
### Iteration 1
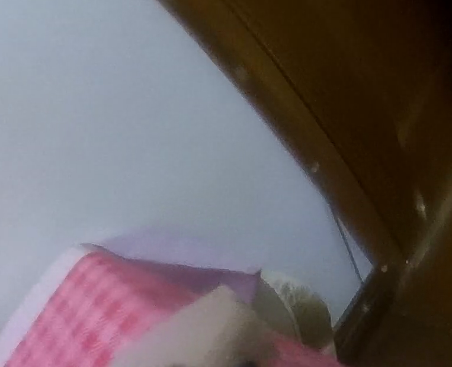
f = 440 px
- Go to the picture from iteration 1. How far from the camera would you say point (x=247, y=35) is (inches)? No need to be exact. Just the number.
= 20

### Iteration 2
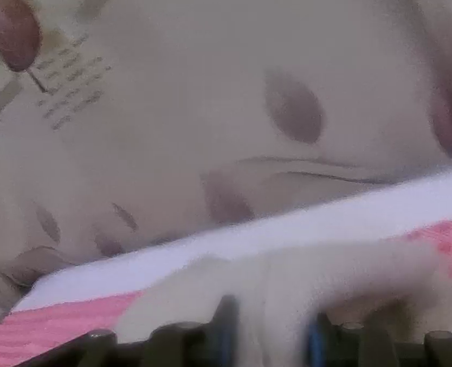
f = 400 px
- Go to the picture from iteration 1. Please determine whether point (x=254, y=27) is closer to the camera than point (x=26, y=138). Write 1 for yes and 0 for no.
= 0
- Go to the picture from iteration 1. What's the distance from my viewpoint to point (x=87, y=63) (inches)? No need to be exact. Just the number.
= 18
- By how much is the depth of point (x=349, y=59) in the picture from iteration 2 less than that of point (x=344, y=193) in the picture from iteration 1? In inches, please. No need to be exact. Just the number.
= 11
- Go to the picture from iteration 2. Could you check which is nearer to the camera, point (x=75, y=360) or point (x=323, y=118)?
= point (x=75, y=360)
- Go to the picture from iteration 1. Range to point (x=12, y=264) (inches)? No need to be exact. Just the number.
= 16
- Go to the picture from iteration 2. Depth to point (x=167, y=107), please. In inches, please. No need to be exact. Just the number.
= 16
